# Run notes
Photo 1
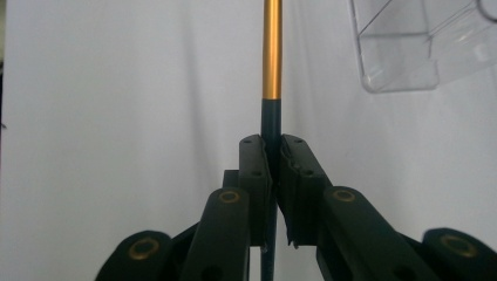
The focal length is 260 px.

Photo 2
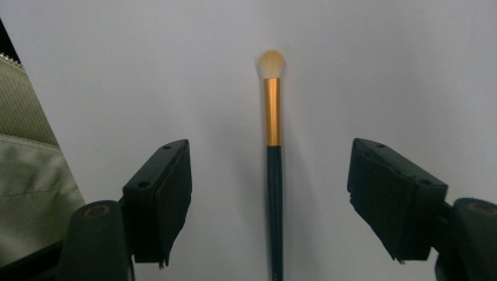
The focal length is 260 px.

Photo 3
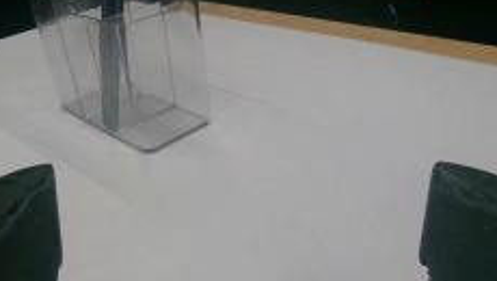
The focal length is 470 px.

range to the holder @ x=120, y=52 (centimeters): 27.1
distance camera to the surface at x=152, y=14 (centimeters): 27.1
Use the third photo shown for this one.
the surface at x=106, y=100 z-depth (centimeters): 30.8
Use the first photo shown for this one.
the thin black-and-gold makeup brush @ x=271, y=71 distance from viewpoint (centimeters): 8.9
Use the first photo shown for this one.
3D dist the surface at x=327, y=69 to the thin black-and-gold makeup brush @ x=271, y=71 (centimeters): 11.0
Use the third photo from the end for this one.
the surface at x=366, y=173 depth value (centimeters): 17.5
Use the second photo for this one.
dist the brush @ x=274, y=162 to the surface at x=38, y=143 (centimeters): 15.5
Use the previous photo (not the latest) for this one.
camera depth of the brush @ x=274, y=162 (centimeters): 13.3
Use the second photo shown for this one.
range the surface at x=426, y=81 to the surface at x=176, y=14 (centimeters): 13.4
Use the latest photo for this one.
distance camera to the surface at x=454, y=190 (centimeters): 8.9
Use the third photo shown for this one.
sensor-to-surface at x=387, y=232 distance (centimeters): 22.9
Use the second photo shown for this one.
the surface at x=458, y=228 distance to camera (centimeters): 5.9
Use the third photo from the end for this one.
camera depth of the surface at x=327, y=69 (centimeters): 18.3
